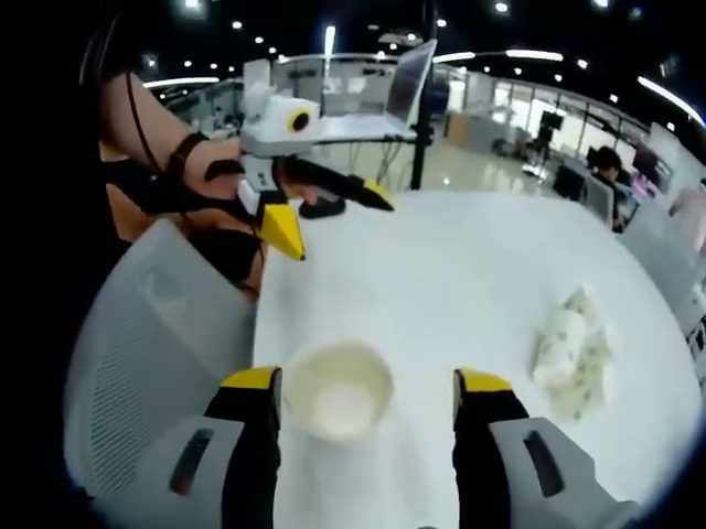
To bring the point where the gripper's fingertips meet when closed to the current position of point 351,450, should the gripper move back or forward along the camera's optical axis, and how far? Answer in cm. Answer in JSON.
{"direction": "forward", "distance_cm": 4.1}

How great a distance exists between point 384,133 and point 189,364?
20.89 inches

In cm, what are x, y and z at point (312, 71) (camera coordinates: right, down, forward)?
(-120.6, -464.7, 393.9)

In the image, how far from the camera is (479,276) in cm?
34.5

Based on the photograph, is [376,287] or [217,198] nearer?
[217,198]

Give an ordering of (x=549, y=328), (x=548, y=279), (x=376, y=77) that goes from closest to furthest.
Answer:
(x=549, y=328) → (x=548, y=279) → (x=376, y=77)

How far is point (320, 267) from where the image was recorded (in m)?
0.351

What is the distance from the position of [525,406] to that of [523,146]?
567.5cm

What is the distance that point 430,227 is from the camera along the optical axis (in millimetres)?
441

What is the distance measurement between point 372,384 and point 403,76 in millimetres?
700

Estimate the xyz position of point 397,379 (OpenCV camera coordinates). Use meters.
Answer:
(0.035, 0.116, 0.225)

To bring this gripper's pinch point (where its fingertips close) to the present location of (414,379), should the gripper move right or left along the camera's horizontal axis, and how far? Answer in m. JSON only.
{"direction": "right", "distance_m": 0.042}

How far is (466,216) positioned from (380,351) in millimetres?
380

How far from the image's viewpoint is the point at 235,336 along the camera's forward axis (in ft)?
0.829

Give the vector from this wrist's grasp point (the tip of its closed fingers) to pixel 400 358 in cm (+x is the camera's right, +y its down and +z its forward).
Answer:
(2.9, 4.4, 11.7)

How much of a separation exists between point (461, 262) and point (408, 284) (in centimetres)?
11.1

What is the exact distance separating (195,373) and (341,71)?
6.195m

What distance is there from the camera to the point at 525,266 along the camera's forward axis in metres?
0.367

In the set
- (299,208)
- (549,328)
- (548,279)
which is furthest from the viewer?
(299,208)

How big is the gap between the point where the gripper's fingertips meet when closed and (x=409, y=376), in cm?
12.3

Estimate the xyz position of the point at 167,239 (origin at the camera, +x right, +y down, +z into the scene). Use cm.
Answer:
(-21.5, -3.2, 18.7)

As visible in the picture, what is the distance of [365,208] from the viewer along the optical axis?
0.488 m

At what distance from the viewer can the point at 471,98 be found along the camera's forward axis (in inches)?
151.92

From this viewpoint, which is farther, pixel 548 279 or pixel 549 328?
pixel 548 279

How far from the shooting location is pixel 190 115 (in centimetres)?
374.2

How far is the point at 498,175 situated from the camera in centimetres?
329.8

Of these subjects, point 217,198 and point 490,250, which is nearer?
point 217,198
